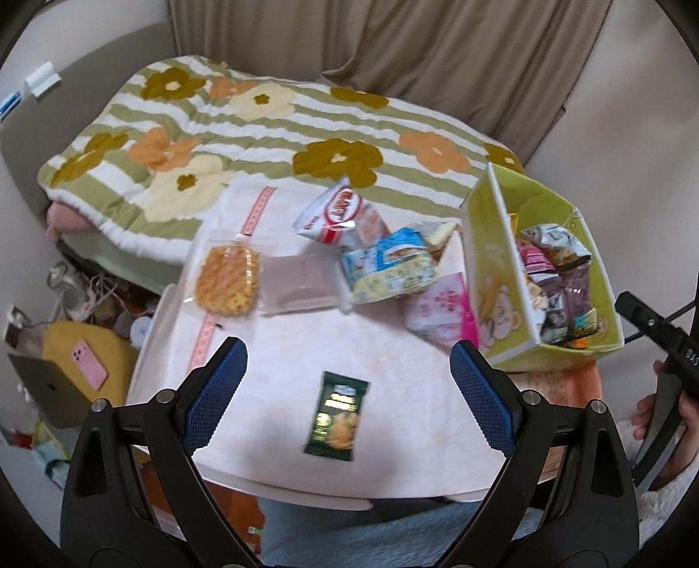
How far is pixel 434,81 from me, looking through this camera? No need to be exact. Reply in plain English. 1.07 m or so.
how much further back is pixel 149,199 compared to pixel 346,231
No need to be exact. Reply in plain English. Looks like 0.24 m.
Ranking pixel 409,161 and pixel 392,372 by distance from the camera, which comes out farther? Reply in plain English. Pixel 409,161 lies farther out.
distance camera pixel 542,167
No need to be exact. Reply in plain English. The depth is 1.09 m.
Range to pixel 282,446? No need to be exact. Reply in plain English. 0.24 m or so.
